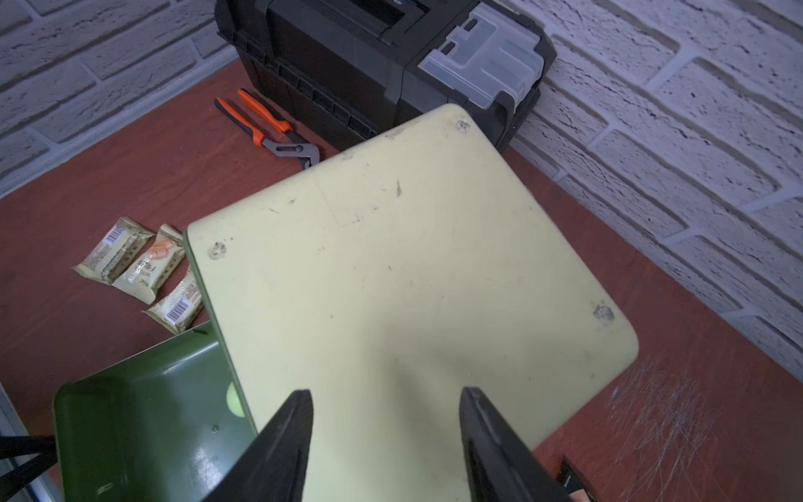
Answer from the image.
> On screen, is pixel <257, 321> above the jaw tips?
Yes.
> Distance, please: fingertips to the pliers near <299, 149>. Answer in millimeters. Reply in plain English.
The pliers near <299, 149> is 416 mm away.
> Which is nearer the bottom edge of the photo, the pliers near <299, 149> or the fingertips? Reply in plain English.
The fingertips are closer to the bottom edge than the pliers near <299, 149>.
